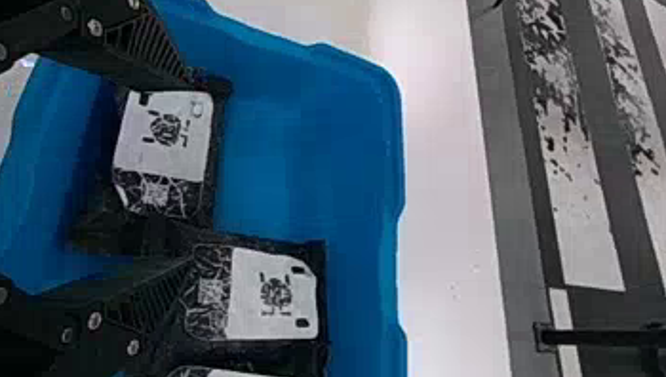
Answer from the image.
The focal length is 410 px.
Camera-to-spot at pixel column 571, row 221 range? 176.8 cm
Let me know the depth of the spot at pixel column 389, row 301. 28.2 cm
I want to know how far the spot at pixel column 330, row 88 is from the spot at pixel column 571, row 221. 177.2 cm
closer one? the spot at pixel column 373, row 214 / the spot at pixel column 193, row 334 the spot at pixel column 193, row 334
